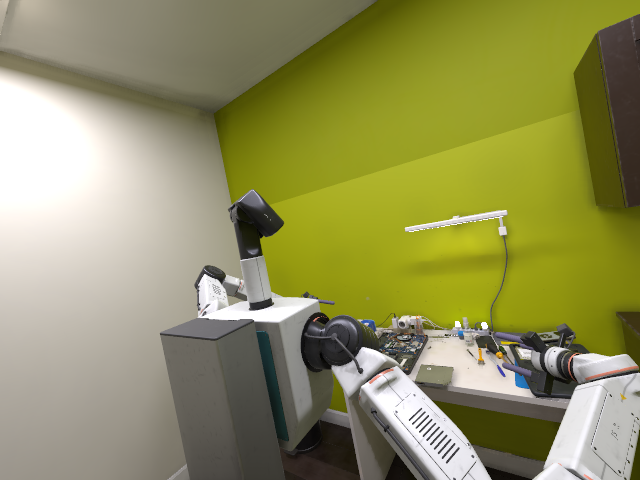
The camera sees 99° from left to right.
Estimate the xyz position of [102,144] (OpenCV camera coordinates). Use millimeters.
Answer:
(-1319, -579, 1653)

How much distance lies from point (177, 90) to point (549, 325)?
2.628 m

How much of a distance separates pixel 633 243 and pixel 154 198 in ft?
8.224

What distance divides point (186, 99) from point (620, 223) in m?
2.625

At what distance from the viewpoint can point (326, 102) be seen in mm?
1746

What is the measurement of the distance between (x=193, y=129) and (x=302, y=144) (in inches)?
37.77

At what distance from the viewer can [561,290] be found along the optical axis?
1218 mm

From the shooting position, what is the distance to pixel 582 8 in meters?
1.076

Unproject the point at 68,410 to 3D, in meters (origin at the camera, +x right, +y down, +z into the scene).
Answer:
(-1.261, 0.855, 1.367)

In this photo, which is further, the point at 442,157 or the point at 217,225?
the point at 217,225

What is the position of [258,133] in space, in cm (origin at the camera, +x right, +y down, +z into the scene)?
(-47.3, -82.0, 209.9)

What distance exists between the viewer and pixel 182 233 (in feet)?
6.490

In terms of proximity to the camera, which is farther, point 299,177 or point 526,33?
point 299,177

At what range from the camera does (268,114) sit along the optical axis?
202.1 centimetres

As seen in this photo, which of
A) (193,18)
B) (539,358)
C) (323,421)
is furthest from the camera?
(323,421)

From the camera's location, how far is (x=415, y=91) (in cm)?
144.8

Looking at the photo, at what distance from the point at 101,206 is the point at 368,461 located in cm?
204.2

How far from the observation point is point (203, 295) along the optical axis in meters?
1.021

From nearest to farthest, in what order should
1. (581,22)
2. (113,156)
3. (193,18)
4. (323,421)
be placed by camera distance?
(581,22)
(193,18)
(113,156)
(323,421)

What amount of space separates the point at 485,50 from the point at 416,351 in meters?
1.439

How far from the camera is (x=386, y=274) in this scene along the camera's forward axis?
5.465ft

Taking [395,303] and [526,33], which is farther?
[395,303]

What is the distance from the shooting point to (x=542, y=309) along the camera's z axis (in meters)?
1.264
